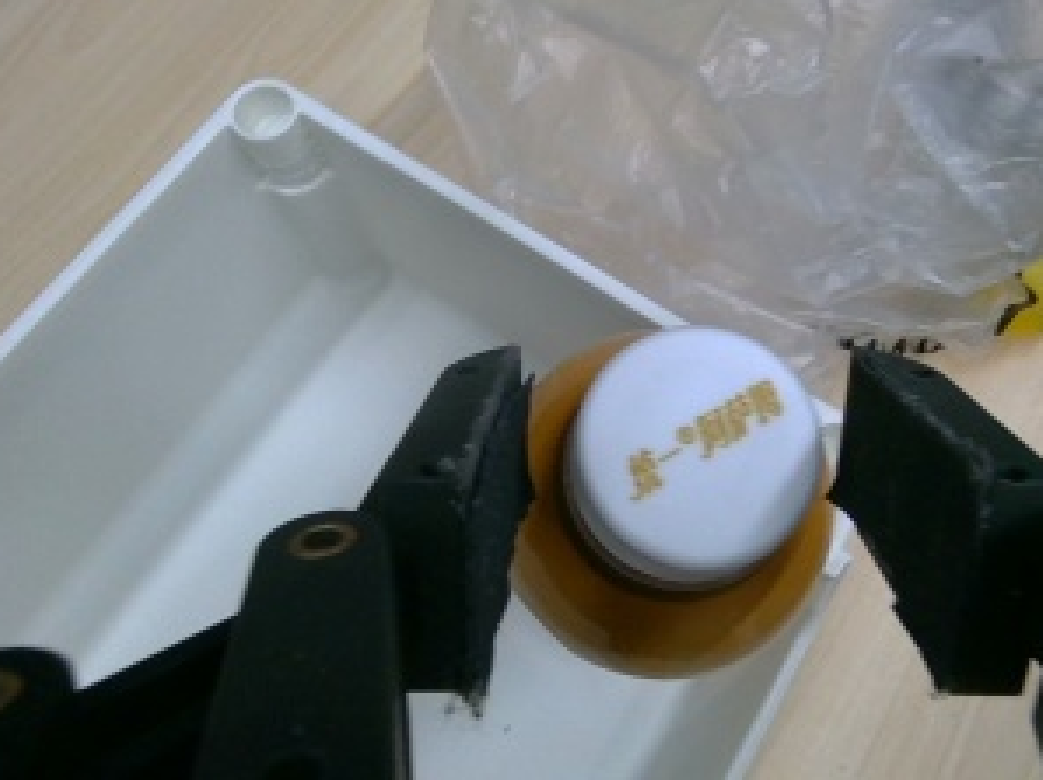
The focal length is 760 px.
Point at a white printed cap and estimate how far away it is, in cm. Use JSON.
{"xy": [694, 438], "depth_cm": 8.5}
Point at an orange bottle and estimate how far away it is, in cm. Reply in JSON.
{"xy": [673, 540], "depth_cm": 8.2}
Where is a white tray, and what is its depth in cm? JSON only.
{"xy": [180, 410], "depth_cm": 24.0}
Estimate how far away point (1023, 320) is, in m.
0.240
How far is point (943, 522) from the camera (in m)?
0.077
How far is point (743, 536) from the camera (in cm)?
8.3
